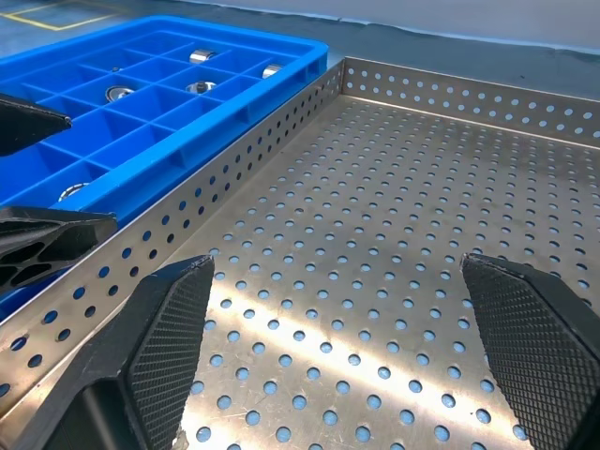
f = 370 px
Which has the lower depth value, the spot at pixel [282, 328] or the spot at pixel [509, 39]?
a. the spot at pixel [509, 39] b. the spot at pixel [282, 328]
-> b
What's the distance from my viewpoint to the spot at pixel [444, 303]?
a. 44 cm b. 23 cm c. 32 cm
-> b
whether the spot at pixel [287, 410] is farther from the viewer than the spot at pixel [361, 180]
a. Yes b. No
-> b
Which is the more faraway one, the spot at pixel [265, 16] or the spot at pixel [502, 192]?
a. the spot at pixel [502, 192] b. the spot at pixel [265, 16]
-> b
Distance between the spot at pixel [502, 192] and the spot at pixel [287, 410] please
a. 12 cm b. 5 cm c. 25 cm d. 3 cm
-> c
